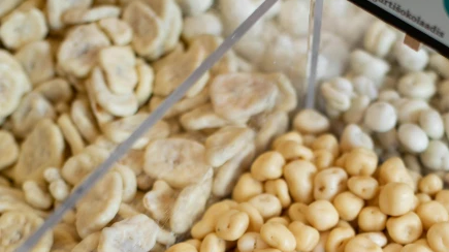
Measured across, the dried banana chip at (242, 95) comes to 0.03 metres.
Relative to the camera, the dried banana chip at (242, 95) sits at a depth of 0.65 metres.
